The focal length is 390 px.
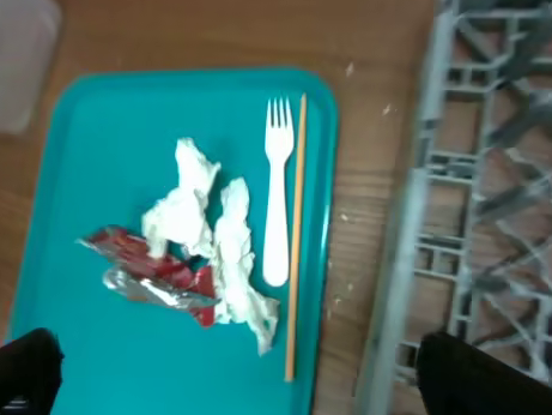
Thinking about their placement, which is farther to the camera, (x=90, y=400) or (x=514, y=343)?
(x=90, y=400)

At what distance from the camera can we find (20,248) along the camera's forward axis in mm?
397

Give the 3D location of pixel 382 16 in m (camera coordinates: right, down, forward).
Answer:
(0.092, -0.168, 0.349)

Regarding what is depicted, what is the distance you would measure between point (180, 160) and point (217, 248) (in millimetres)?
95

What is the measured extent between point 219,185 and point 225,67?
0.387ft

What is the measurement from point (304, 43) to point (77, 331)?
351 millimetres

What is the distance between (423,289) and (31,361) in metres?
0.282

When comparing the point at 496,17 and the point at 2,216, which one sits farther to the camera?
the point at 2,216

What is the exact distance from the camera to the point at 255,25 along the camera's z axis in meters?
0.376

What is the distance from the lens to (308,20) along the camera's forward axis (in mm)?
365

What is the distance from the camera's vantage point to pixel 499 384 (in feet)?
0.232

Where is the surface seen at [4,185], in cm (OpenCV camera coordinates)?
(-31.3, -2.6, 41.6)

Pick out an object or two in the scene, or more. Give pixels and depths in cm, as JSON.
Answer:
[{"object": "wooden stick", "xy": [296, 234], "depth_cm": 32.8}, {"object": "fork", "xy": [276, 199], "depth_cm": 33.3}, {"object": "crumpled napkins", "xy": [180, 217], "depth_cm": 31.3}, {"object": "red-and-silver wrapper", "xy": [146, 276], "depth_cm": 29.4}]

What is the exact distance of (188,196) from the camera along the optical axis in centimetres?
31.8

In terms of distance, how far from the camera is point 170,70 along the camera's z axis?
389 millimetres

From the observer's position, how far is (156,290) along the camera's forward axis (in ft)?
0.939

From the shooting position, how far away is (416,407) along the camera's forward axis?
0.957 feet
